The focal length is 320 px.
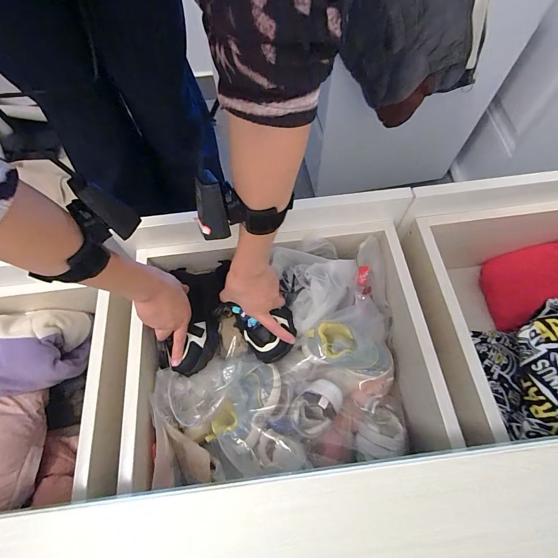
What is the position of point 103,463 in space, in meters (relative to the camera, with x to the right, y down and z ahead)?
(-0.230, 0.242, 0.419)

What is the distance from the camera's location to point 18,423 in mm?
521

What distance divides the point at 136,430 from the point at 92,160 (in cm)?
40.8

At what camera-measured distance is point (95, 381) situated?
46.1 cm

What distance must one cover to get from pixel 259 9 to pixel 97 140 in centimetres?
42.2

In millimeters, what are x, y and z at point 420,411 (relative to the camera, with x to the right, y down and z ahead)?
(218, 204, 492)

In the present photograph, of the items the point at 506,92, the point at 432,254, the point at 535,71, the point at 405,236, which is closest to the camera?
the point at 432,254

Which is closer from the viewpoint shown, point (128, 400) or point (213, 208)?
point (213, 208)

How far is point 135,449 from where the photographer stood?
0.425 meters

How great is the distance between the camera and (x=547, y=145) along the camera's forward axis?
69.6cm

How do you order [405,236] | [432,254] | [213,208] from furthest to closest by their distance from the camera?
1. [405,236]
2. [432,254]
3. [213,208]

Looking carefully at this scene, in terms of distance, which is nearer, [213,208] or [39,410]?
[213,208]

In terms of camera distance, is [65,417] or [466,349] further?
[65,417]

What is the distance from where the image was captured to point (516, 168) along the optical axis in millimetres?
780

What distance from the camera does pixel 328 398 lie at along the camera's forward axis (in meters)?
0.465

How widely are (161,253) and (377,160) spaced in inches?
21.59

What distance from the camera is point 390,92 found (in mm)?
562

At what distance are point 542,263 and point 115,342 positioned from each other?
0.874 metres

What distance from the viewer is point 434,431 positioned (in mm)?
452

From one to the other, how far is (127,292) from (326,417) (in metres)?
0.327

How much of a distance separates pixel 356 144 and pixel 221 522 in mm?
839

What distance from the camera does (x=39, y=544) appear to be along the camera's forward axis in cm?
47.7

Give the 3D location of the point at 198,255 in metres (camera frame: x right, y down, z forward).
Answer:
(-0.144, -0.043, 0.572)
